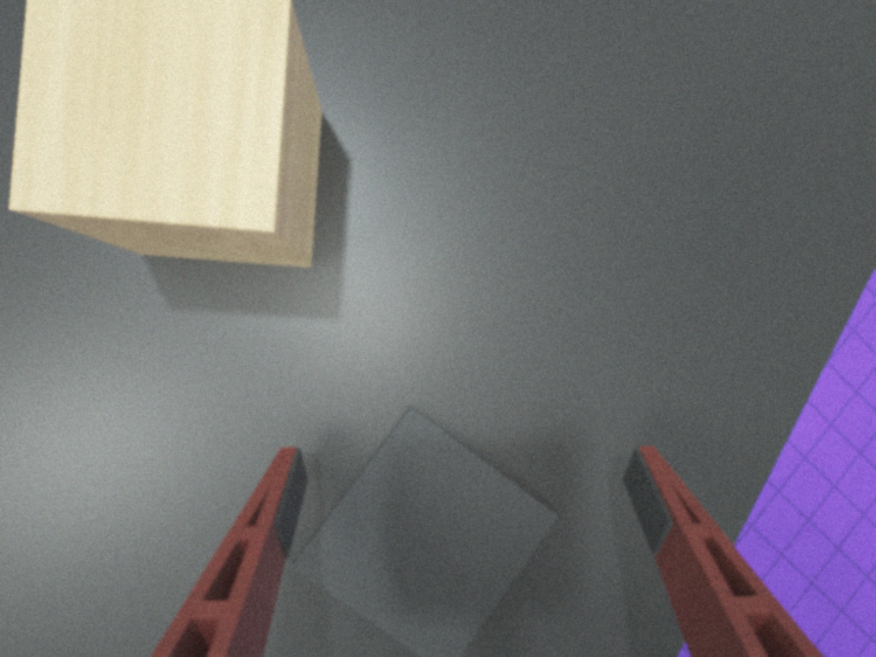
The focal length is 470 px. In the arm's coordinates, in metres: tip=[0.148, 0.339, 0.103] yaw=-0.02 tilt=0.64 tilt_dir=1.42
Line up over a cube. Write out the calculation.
Cube: at (170, 127)
Spot straight below the gripper: (459, 452)
Offset right in the image: about -0.062 m
Offset up in the image: about 0.073 m
Image right, in the arm's axes = (cos(yaw), sin(yaw)) = (cos(-0.02), sin(-0.02)) = (1.000, -0.020)
Image up, in the arm's axes = (-sin(yaw), cos(yaw)) = (0.020, 1.000)
Move = offset right * image right + offset up * image up = -0.062 * (1.000, -0.020) + 0.073 * (0.020, 1.000) = (-0.061, 0.074) m
Goal = tip + move = (0.148, 0.339) + (-0.061, 0.074) = (0.087, 0.413) m
Length of the move = sqrt((-0.061)^2 + 0.074^2) = 0.096 m
Lined up before moving (within 0.02 m)? 0.096 >= 0.02, so no
